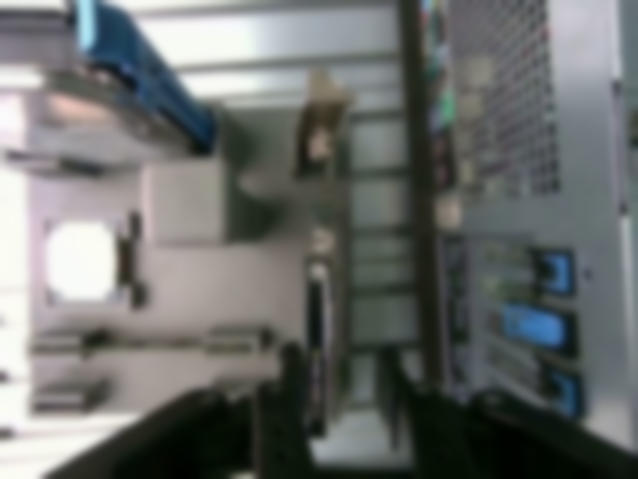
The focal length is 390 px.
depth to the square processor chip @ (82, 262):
25 centimetres
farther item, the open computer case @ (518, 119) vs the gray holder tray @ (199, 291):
The gray holder tray
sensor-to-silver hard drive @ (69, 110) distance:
14 centimetres
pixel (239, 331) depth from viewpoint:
26 centimetres
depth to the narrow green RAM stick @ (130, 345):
25 centimetres
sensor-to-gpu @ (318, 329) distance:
19 centimetres
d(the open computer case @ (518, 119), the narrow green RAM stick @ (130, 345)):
24 centimetres
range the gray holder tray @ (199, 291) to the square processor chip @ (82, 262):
7 centimetres
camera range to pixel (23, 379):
27 centimetres
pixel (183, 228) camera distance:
12 centimetres
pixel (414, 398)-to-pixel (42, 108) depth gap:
4 centimetres
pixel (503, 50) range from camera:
16 centimetres
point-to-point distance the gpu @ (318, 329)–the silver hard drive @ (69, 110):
14 centimetres
